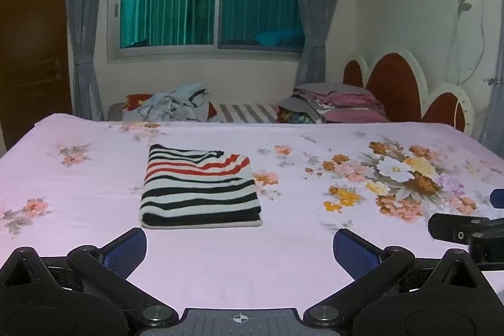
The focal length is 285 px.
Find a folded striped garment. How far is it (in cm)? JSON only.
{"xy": [201, 190], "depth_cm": 52.6}
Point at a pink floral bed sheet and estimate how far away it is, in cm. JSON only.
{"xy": [89, 188], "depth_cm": 55.4}
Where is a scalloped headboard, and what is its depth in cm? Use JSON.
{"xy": [405, 90], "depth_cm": 160.4}
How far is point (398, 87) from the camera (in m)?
1.67
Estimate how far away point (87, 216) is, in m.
0.47
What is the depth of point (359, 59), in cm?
210.3
